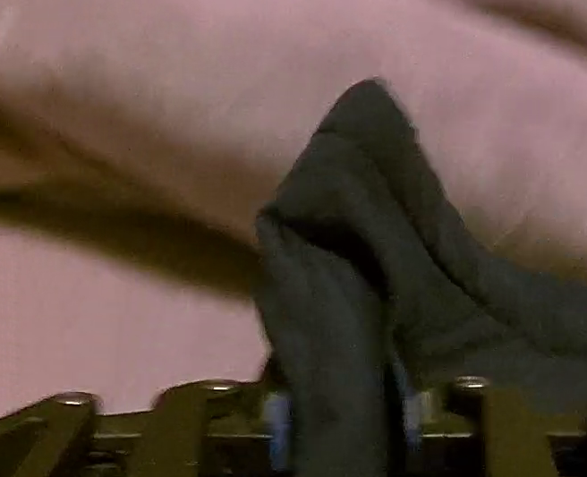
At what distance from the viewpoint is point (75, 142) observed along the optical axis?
0.300 m

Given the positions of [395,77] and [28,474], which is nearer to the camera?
[28,474]

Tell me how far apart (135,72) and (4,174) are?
0.106 m

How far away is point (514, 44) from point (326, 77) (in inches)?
3.46

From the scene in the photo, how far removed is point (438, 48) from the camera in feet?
0.889

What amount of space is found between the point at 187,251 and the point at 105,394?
0.305 feet

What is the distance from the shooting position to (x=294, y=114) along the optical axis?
264 millimetres

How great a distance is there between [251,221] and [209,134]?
0.143ft

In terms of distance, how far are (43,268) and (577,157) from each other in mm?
245

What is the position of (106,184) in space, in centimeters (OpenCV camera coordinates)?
(-9.1, -2.5, 31.7)

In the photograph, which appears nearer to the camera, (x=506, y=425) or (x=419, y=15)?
(x=506, y=425)

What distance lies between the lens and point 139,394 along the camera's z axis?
251 mm

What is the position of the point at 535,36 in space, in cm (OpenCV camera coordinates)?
(11.3, -9.4, 29.0)

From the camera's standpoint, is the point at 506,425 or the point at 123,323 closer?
the point at 506,425

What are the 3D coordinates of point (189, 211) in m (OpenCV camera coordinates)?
(-0.048, -0.012, 0.309)

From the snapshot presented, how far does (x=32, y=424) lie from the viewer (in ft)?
0.293

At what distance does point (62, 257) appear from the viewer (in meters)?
0.311

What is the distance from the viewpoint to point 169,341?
275mm

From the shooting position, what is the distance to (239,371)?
0.868ft

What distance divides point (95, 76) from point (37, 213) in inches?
3.74

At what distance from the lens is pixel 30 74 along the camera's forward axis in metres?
0.282
